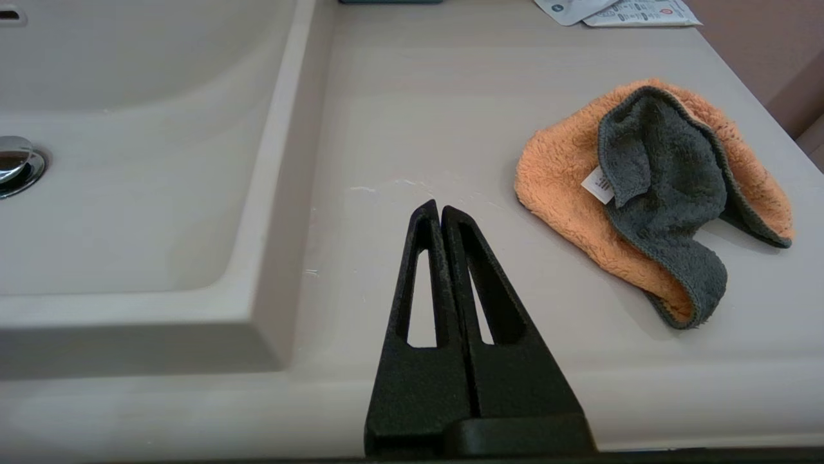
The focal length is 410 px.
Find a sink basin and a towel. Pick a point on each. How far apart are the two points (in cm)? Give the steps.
Sink basin: pixel (152, 95), depth ≈ 39.0 cm
Towel: pixel (687, 176), depth ≈ 24.6 cm
Difference in the image plane ≈ 42.6 cm
Depth difference = 39.0 − 24.6 = 14.4 cm
Total distance = √(difference in the image plane² + depth difference²) = √(42.6² + 14.4²) = 45.0 cm
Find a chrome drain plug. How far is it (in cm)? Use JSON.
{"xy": [21, 158], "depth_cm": 36.4}
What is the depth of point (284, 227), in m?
0.230
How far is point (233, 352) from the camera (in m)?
0.200
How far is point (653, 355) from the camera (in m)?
0.217
